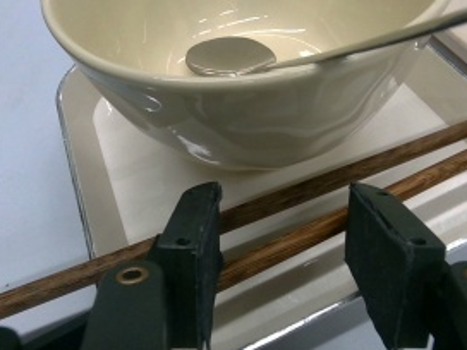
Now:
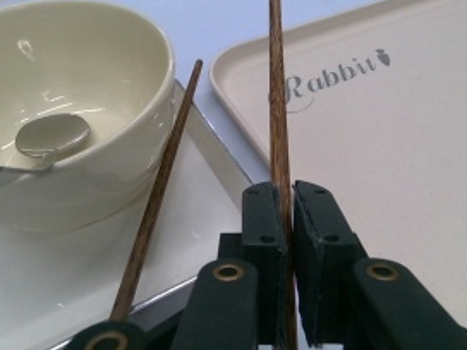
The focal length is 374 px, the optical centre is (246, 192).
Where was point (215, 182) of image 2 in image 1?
[434, 118]
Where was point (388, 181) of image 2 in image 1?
out of view
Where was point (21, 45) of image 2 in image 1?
out of view
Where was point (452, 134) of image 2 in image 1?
out of view
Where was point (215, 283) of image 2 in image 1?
on the gripper
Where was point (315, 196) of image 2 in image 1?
on the gripper
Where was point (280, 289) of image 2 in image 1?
on the gripper
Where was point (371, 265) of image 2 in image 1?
on the gripper
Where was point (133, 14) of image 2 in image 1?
out of view
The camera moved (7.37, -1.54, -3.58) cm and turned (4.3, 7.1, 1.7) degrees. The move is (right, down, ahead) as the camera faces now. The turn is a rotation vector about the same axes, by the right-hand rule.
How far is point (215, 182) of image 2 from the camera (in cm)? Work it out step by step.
Match in image 1: (434, 118)
Lens distortion: small
Corrected for the turn = (434, 118) rotated by (-4.3, -7.1, -1.7) degrees = (376, 145)
Parallax in x = 376 − 215 = 161 px
Pixels from centre = 376 − 246 = 130 px
Depth = (focal length × move right − pixels from centre × move ahead) / parallax = (374 × 7.37 − 130 × (-3.58)) / 161 = (2756.38 − (-465.4)) / 161 = 3221.78 / 161 = 20.0 cm
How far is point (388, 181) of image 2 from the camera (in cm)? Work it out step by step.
Match in image 1: out of view, so can't triangulate
Depth by eye ≈ 19.9 cm
